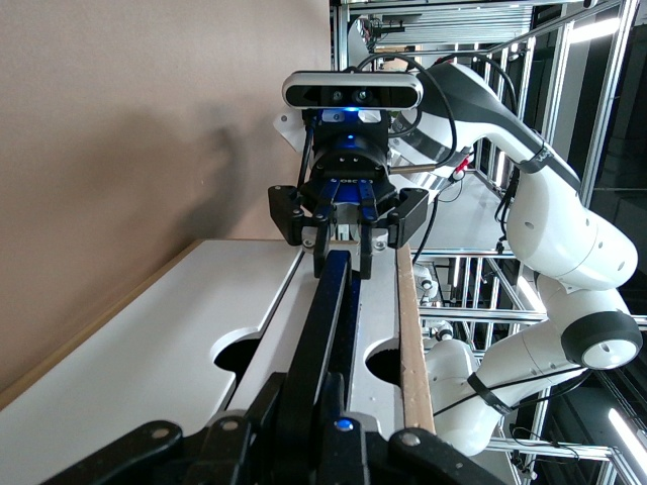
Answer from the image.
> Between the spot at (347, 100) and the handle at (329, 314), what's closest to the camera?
handle at (329, 314)
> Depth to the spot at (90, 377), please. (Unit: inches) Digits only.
8.4
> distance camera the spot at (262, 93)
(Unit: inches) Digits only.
23.5
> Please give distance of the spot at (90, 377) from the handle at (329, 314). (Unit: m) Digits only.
0.138
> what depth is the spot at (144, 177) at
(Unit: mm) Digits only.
305
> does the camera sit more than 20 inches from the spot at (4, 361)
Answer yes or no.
no
